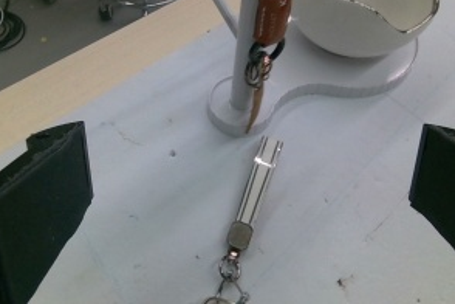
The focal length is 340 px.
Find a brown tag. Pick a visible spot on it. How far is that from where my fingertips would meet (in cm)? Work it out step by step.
Where the fingertips would meet: pixel (247, 136), depth ≈ 11.2 cm
Brown tag: pixel (274, 5), depth ≈ 18.6 cm
Ahead = object depth - fingertip depth = 18.6 - 11.2 = 7.4 cm
Right of the fingertips ≈ 2.2 cm
Down from the fingertips ≈ -6.8 cm
Distance = √(ahead² + right² + down²) = √(7.4² + 2.2² + (-6.8)²) = 10.3 cm
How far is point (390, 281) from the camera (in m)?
0.227
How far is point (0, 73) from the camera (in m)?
1.159
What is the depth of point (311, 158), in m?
0.279
